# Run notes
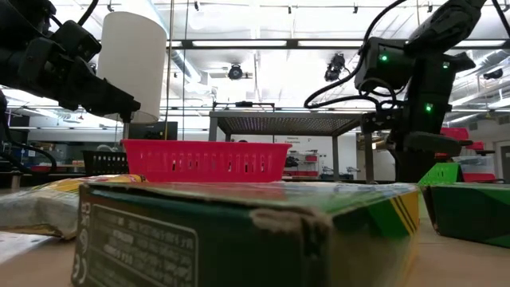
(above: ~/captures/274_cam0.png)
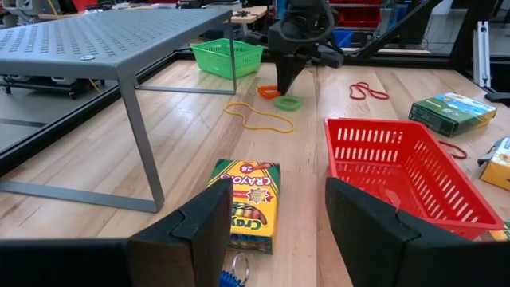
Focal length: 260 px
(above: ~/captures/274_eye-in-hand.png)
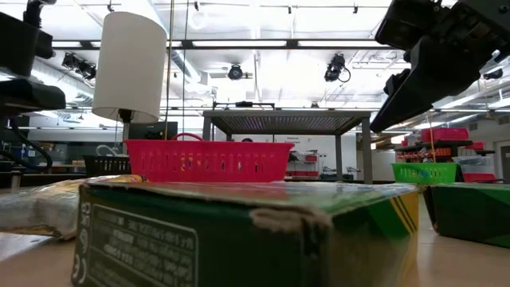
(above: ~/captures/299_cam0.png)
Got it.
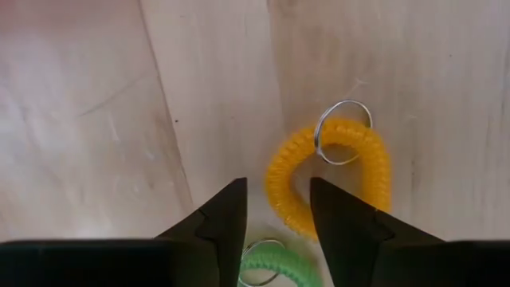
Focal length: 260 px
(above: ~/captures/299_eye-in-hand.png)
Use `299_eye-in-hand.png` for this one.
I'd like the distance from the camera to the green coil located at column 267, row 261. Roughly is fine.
4 inches
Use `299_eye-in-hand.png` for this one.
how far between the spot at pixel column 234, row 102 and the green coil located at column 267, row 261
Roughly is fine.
3 inches
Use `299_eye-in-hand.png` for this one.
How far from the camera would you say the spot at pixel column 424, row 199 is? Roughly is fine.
4 inches
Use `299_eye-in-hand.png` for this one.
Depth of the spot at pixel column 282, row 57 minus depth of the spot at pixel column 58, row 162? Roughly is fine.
-1 inch
